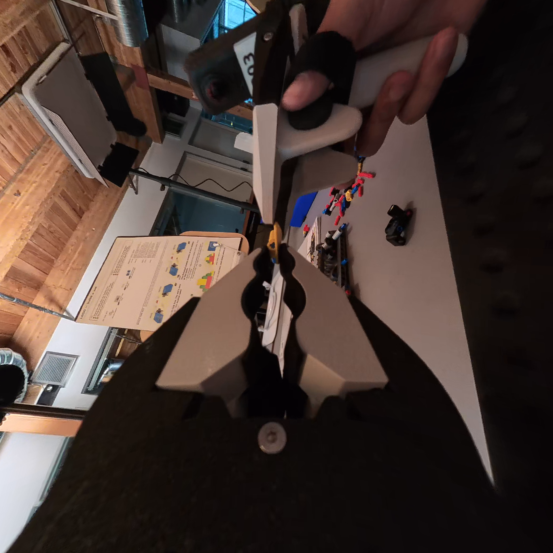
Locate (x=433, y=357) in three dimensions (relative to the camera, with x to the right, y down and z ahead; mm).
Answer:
(104, 53, 153)

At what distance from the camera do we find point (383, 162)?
271 millimetres

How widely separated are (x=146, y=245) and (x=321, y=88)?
72.6cm

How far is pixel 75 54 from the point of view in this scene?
61.1 centimetres

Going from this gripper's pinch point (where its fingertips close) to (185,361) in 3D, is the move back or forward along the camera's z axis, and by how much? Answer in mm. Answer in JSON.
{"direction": "back", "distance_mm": 82}

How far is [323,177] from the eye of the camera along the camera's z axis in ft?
0.532

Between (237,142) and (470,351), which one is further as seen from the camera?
(237,142)

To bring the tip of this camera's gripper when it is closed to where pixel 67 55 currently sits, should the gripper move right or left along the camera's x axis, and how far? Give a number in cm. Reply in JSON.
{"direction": "left", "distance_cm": 52.9}

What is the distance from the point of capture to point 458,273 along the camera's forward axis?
0.129 metres

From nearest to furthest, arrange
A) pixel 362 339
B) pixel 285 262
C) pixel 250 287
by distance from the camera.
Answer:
1. pixel 362 339
2. pixel 250 287
3. pixel 285 262

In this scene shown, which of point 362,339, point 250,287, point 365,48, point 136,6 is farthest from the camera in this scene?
point 136,6

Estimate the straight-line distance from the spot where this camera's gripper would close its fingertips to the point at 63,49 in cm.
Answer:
87.5

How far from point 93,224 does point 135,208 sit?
71.0 cm

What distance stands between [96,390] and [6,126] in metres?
3.426

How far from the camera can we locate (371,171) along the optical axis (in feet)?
0.966

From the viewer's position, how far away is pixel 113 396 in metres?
0.061

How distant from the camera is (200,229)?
15.187 ft

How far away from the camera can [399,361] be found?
0.070 m

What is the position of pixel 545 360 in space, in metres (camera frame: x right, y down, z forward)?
(0.100, 0.031, 0.086)

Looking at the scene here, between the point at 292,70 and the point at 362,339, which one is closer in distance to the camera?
the point at 362,339

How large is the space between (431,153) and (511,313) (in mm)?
159

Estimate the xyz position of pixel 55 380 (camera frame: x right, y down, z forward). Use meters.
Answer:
(-2.968, 1.392, 3.119)

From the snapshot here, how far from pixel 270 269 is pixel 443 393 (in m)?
0.818

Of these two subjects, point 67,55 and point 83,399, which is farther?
point 83,399

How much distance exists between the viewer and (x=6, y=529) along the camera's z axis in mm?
2472

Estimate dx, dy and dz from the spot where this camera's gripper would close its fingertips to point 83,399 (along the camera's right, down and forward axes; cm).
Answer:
(-266.4, 170.8, 305.3)

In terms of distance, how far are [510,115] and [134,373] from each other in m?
0.203
